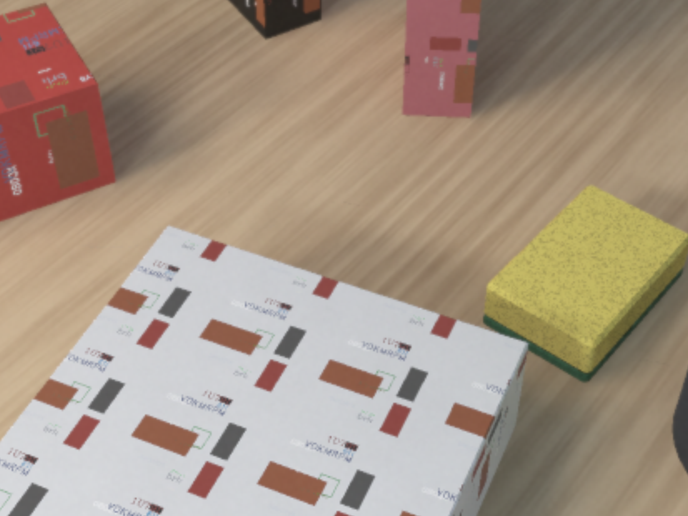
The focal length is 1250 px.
Given the sponge at pixel (x=585, y=282) and point (x=110, y=485), the farther one from the lens is the sponge at pixel (x=585, y=282).
Between point (x=490, y=337) and point (x=670, y=288), the nearer to the camera turns out to be point (x=490, y=337).
From the viewpoint of this photo, point (x=368, y=456) is 45.9 cm away.
Point (x=147, y=335) is at a depth of 50.0 cm.
In camera coordinates, point (x=642, y=486) has a depth of 51.6 cm.
